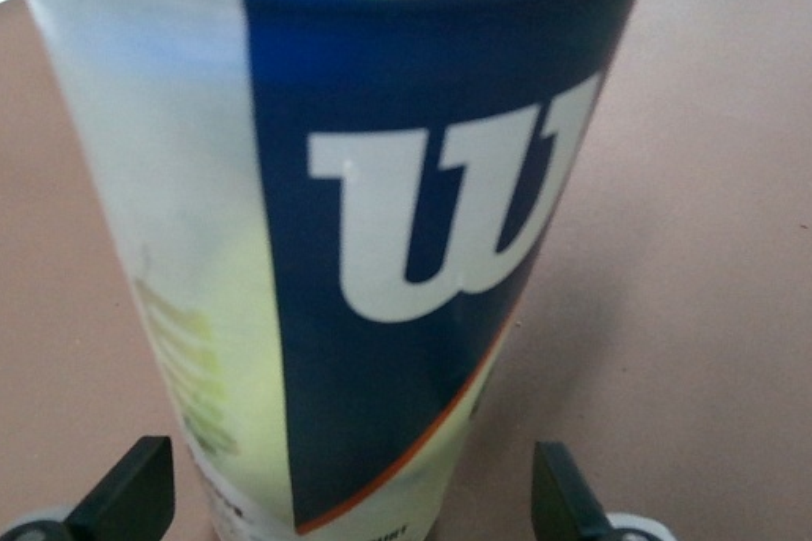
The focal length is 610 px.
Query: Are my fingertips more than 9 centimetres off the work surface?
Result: no
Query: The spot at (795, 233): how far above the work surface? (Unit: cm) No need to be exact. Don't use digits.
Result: zero centimetres
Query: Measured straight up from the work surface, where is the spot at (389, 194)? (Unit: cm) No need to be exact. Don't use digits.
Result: seventeen centimetres
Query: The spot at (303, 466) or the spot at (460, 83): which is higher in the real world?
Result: the spot at (460, 83)
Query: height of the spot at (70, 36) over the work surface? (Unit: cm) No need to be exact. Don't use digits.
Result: eighteen centimetres
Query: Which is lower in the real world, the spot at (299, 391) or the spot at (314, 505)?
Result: the spot at (314, 505)
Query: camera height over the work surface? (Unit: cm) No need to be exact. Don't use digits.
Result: twenty-two centimetres
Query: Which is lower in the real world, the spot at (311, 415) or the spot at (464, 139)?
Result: the spot at (311, 415)
